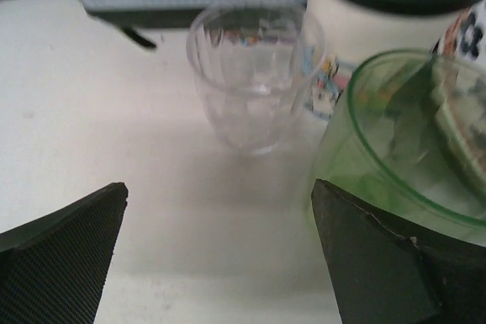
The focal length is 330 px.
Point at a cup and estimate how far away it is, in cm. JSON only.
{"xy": [255, 56], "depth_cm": 22.8}
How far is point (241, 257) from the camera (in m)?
0.20
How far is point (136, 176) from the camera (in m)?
0.22
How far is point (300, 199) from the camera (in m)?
0.21
